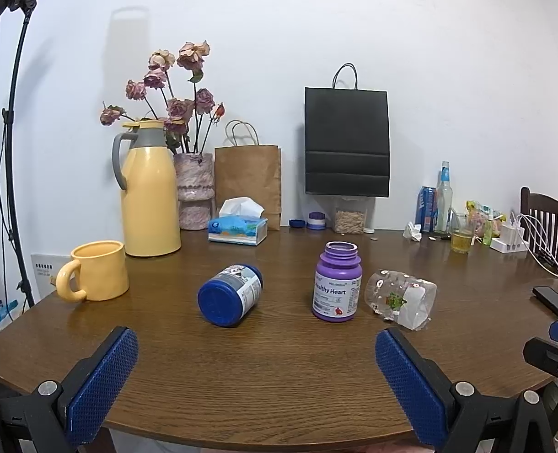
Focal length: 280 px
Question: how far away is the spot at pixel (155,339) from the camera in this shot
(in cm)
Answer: 30.0cm

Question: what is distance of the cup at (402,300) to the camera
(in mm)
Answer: 336mm

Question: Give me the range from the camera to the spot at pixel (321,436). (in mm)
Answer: 182mm

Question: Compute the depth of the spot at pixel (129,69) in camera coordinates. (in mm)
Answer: 826mm

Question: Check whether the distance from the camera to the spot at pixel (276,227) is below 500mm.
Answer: nope

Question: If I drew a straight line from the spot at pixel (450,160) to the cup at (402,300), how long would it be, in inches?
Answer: 32.9in

